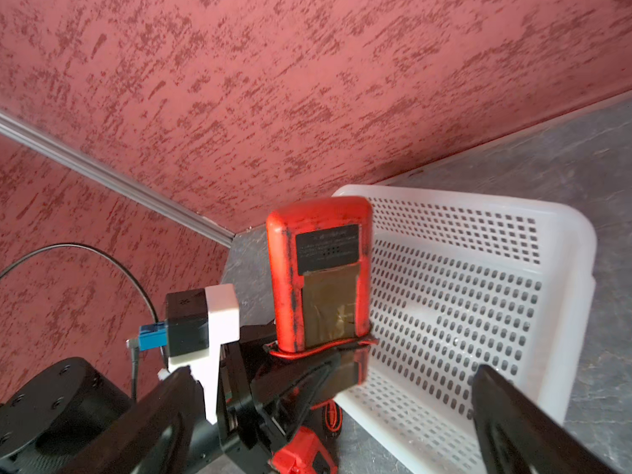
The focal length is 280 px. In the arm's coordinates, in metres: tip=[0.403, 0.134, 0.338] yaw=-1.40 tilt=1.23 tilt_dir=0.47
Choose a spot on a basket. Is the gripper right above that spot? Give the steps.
Basket: at (481, 264)
Spot straight below the gripper: (529, 435)
Gap right in the image ≈ 0.011 m (measured parallel to the ground, though from here the point appears left of the landing spot)
Gap up in the image ≈ 0.177 m
Image right, in the arm's axes = (cos(yaw), sin(yaw)) = (cos(-1.40), sin(-1.40)) = (0.170, -0.985)
Image up, in the arm's axes = (-sin(yaw), cos(yaw)) = (0.985, 0.170)
Move = gap right * image right + gap up * image up = 0.011 * (0.170, -0.985) + 0.177 * (0.985, 0.170) = (0.176, 0.019) m
Goal = tip + move = (0.403, 0.134) + (0.176, 0.019) = (0.579, 0.153) m
Distance to move = sqrt(0.176^2 + 0.019^2) = 0.177 m
Lined up (within 0.02 m)? 0.177 >= 0.02, so no
